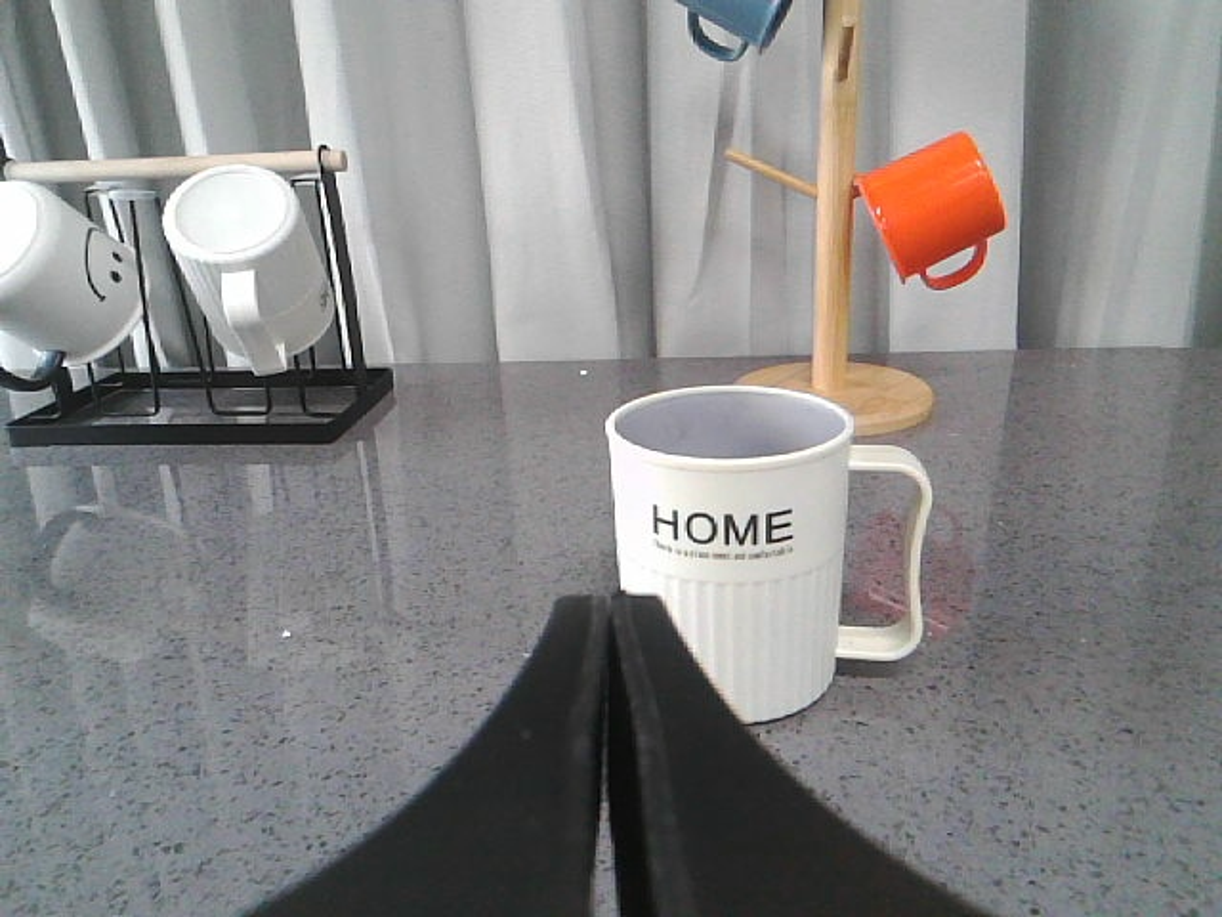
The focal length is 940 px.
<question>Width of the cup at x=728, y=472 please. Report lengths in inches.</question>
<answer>4.0 inches.</answer>
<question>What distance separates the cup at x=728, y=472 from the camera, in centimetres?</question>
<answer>28.2 centimetres.</answer>
